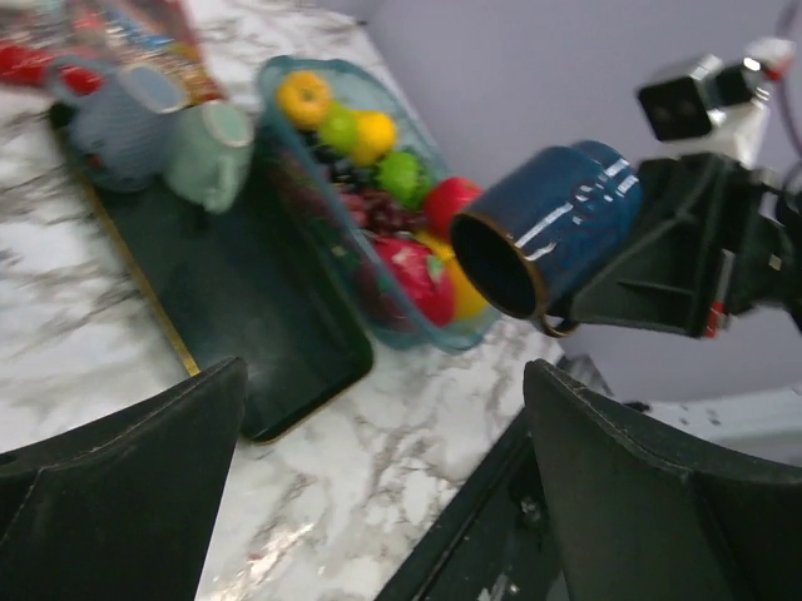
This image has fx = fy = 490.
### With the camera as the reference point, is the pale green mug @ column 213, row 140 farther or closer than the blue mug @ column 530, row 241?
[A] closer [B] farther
[B] farther

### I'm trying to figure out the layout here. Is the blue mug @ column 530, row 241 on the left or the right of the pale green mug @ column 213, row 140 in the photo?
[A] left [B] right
[B] right

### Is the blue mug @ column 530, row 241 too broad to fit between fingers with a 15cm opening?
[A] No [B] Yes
[A] No

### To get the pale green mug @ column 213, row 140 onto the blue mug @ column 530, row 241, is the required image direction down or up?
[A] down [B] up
[A] down

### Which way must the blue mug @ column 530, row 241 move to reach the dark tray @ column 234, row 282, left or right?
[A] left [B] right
[A] left

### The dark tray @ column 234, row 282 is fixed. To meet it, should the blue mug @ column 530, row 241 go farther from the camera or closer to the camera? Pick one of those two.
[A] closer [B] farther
[B] farther

